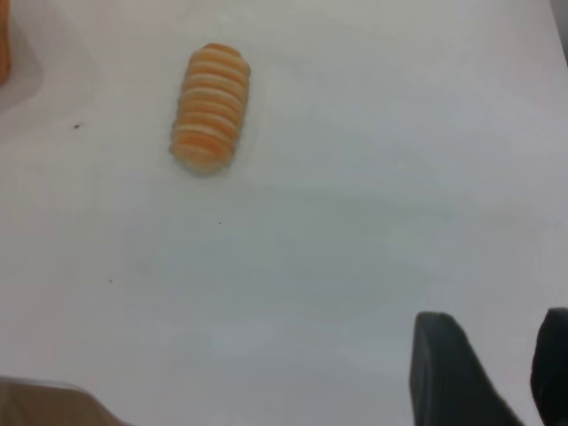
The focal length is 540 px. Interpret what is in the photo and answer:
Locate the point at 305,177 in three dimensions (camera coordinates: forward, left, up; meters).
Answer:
(0.514, -0.025, 0.038)

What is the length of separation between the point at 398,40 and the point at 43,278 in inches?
17.50

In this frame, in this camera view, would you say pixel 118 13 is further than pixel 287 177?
Yes

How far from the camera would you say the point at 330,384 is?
415mm

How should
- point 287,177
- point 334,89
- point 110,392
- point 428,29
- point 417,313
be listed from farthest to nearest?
point 428,29
point 334,89
point 287,177
point 417,313
point 110,392

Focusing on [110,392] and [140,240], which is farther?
[140,240]

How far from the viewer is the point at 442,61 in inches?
23.60

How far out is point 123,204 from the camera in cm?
49.0

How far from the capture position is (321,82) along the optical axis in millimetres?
578

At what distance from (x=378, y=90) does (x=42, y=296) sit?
0.382 meters

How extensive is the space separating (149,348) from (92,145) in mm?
213

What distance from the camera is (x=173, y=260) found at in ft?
1.520

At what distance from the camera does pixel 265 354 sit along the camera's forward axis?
42.5cm

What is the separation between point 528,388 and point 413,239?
14.8cm

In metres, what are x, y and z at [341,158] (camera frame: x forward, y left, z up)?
(0.528, -0.060, 0.058)

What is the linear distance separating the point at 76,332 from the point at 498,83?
48.6 centimetres

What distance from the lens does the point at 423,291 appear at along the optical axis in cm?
45.8

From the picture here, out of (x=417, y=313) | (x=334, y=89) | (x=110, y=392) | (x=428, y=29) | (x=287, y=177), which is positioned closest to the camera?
(x=110, y=392)

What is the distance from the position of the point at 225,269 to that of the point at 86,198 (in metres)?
0.146

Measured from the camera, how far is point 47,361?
415mm

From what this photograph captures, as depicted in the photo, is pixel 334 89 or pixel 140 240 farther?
pixel 334 89

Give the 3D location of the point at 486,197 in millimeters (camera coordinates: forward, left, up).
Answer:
(510, -194, 19)

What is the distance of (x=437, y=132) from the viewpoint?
1.798 feet
